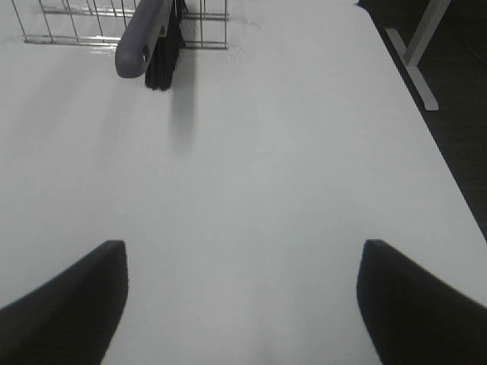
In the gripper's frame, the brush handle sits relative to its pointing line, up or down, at 0.07 m up.
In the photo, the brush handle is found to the left of the gripper.
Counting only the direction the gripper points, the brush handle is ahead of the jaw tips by 0.33 m.
